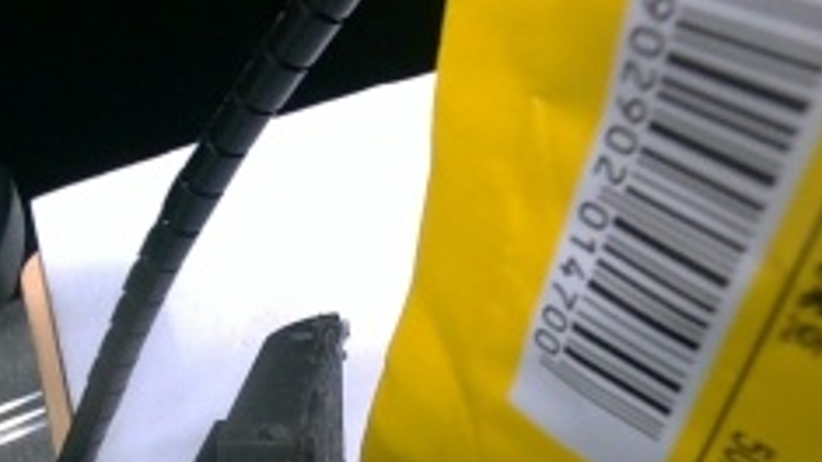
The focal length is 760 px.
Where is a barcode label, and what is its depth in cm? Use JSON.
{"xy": [736, 50], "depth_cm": 4.8}
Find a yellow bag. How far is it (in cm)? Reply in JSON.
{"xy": [771, 355], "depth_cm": 5.3}
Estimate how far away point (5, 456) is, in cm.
107.1
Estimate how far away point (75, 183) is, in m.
0.360
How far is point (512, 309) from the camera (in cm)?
6.4
